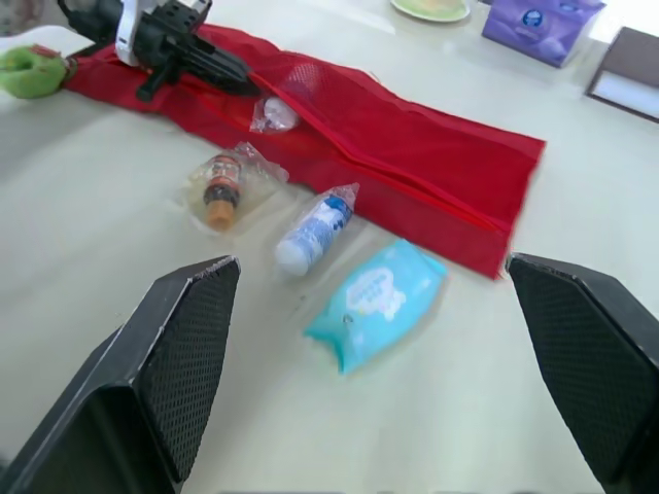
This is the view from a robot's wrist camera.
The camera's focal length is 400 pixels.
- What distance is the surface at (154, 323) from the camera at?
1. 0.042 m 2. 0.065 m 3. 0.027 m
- 2. 0.065 m
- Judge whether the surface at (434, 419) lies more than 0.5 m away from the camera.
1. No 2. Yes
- 1. No
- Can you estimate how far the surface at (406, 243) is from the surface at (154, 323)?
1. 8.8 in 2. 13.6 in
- 1. 8.8 in
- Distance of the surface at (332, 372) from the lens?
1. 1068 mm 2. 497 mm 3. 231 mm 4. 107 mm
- 3. 231 mm
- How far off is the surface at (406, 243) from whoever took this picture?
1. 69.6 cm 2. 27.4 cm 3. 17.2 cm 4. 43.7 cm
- 2. 27.4 cm
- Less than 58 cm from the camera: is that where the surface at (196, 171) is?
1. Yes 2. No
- 1. Yes
